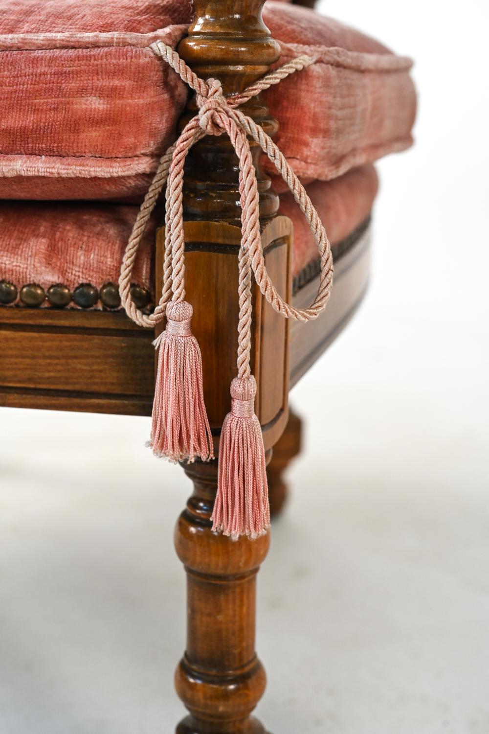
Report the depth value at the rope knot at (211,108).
I'd estimate 75.4cm.
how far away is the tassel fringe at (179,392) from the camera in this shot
About 76.9cm.
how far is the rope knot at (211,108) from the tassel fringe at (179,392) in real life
Around 15.0cm, point to point.
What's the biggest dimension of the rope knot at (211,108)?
Roughly 2.9cm at its longest.
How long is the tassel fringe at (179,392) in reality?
I'd guess 8.4cm.
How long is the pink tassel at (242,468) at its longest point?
close to 8.6cm
